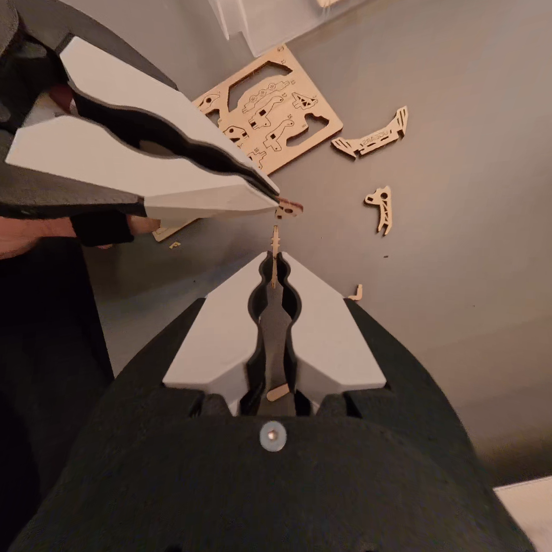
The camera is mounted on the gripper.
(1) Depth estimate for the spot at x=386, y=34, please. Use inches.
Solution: 7.1 in
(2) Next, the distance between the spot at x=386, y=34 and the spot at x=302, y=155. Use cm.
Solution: 11.6 cm
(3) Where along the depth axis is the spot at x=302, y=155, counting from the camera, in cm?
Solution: 17.8 cm
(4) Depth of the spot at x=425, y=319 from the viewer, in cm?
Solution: 15.4 cm
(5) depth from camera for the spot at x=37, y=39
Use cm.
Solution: 8.8 cm
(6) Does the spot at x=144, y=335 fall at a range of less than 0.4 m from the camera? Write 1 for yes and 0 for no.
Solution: 1
